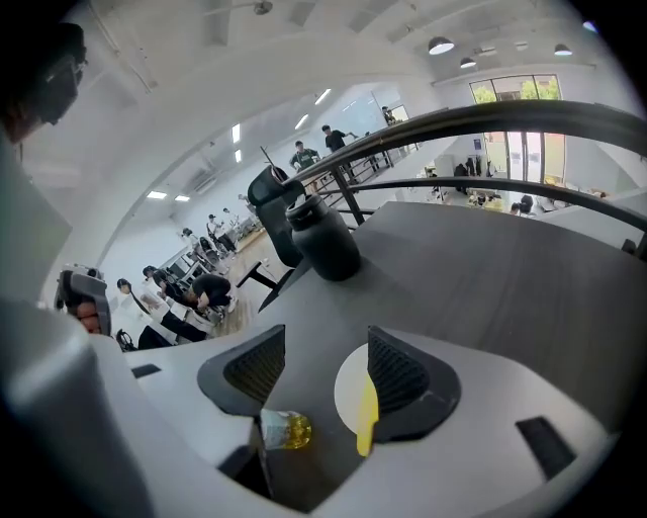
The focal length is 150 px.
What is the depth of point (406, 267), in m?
0.33
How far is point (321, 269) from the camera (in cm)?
40.1
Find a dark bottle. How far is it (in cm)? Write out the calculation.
Pixel: (321, 236)
Endpoints: (301, 252), (344, 223)
Size in pixels = sqrt((344 - 301)^2 + (252 - 223)^2) = 52 px
Real size ≈ 12.3 cm
Depth = focal length * real size / size in pixels = 150 * 12.3 / 52 = 35.5 cm
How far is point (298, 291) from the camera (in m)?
0.47
